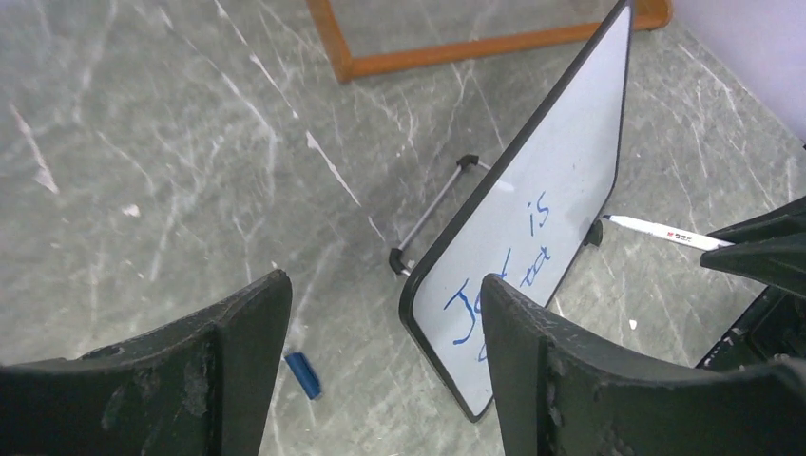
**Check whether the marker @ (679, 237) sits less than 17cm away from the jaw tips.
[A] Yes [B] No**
B

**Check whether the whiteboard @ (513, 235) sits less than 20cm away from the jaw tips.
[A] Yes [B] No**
A

